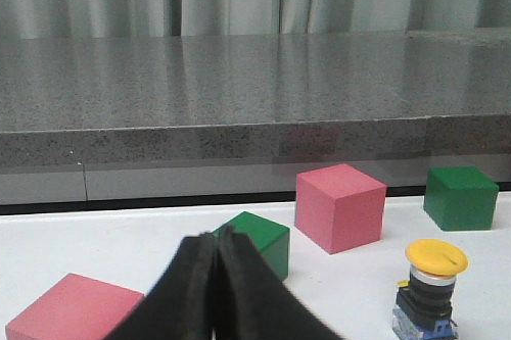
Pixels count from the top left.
Query: If the green cube at 460,194 were picked up and set down at the small pink block at 339,199, which way would it have moved across the image: left or right?
Result: left
Query: Given a maximum jaw aperture of 0.04 metres, is the small pink block at 339,199 narrow enough to be grasped between the jaws? (Y/N)
Result: N.
